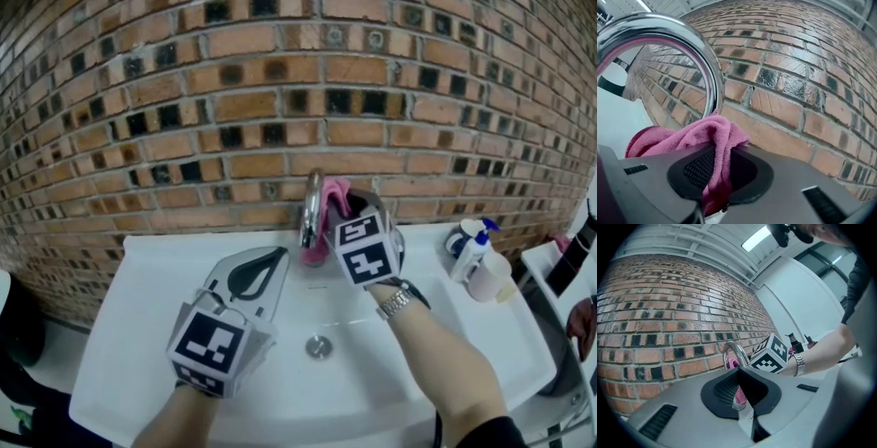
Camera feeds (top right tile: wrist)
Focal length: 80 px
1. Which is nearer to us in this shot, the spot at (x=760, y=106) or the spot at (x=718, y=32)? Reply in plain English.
The spot at (x=760, y=106) is closer to the camera.
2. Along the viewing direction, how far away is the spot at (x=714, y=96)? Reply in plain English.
Maybe 0.087 metres.
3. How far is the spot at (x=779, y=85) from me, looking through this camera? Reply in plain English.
Approximately 0.174 metres.
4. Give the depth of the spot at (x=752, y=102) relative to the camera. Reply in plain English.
The spot at (x=752, y=102) sits about 0.177 metres away.
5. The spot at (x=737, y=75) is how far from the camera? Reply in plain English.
Its depth is about 0.197 metres.
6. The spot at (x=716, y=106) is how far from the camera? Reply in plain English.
0.100 metres from the camera.
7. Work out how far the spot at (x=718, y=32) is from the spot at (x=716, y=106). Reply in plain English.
Best guess: 0.398 metres.
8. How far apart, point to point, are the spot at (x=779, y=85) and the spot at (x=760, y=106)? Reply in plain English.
They're about 0.067 metres apart.
